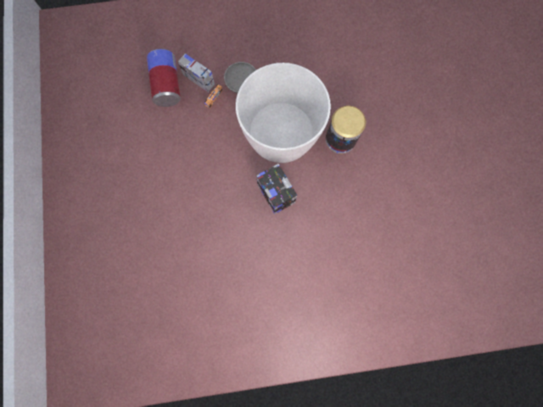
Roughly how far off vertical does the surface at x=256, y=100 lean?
10 degrees

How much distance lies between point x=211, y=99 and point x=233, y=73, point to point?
9.6 cm

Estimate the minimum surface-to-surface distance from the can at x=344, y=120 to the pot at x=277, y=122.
1.1 cm

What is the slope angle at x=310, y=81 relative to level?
85 degrees

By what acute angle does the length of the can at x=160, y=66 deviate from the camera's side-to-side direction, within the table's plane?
80 degrees

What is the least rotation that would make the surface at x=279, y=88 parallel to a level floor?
80 degrees

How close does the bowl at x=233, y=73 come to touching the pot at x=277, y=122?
4.2 cm

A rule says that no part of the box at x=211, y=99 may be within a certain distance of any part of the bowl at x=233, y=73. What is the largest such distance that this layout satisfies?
1.2 cm

